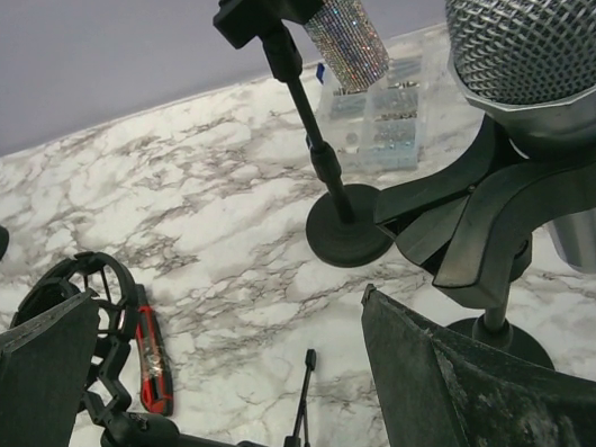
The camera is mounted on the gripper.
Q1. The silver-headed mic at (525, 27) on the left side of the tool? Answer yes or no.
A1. No

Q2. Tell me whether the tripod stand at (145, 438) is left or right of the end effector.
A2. left

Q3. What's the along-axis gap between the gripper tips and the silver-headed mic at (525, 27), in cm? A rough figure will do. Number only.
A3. 2

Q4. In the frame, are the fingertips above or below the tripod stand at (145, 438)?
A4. Above

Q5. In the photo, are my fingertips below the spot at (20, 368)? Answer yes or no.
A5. No

